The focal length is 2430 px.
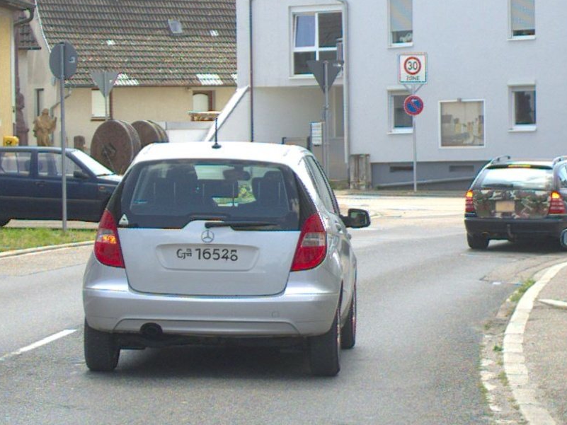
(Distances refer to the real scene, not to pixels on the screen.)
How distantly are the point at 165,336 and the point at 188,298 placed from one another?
37 cm

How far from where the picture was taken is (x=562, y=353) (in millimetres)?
18381

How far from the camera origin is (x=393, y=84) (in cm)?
7402

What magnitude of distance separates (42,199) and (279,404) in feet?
87.0

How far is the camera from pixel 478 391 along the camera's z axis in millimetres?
15562

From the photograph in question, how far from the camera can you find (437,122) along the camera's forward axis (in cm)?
7291

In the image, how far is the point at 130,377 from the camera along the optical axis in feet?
53.3

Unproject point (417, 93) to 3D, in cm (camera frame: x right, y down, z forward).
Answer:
(406, -358, 7371)

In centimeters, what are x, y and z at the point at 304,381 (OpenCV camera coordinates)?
(14, 111, 1602)

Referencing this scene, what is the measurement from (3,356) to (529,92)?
54081 millimetres

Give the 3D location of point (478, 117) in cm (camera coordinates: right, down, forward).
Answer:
(578, -280, 7207)

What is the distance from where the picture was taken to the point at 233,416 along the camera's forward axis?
14041 millimetres

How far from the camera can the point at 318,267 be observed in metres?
15.9

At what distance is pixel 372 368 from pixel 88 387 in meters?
2.38

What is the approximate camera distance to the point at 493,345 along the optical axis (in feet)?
64.4

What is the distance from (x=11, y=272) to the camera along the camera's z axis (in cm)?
2879
